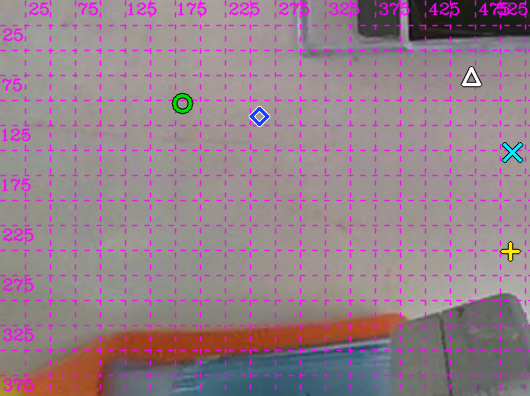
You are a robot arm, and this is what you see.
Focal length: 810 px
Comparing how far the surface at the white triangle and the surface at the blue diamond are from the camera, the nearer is the surface at the blue diamond.
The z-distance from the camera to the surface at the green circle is 0.167 metres.
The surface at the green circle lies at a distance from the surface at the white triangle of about 0.080 metres.
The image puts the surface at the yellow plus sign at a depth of 0.218 metres.
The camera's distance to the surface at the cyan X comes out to 0.214 metres.
